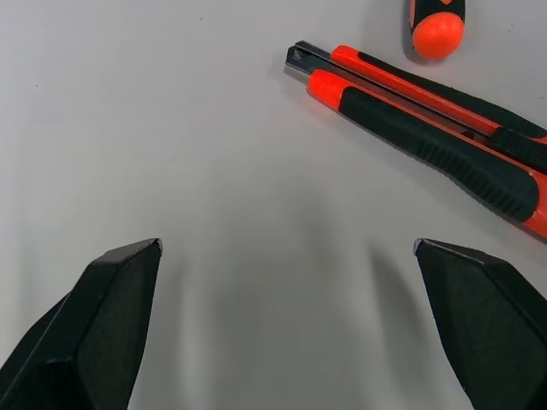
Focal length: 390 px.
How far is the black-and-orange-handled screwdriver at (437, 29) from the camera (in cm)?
15.5
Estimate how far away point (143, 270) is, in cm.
8.9
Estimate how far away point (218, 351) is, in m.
0.12
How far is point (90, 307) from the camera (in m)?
0.07
